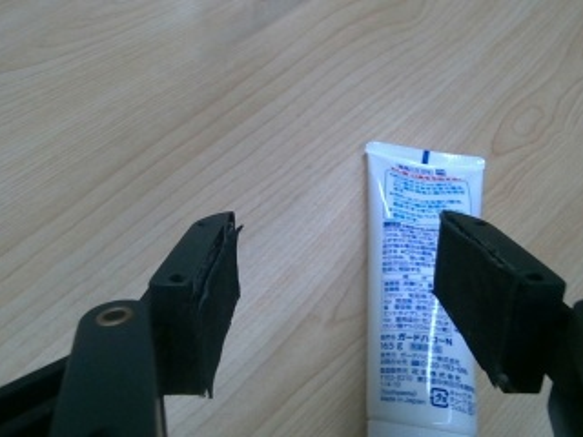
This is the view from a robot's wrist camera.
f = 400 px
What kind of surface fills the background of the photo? A light wood-grain surface
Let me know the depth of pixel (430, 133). 21.6 centimetres.
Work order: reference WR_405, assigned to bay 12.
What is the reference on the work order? WR_405
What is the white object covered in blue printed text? It is a squeeze tube, which looks like toothpaste.
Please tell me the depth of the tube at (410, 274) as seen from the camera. 16.0 centimetres.
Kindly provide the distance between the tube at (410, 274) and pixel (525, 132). 12.2 centimetres.
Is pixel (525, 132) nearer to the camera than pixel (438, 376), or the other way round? Pixel (438, 376).
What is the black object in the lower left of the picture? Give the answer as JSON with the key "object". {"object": "gripper finger"}
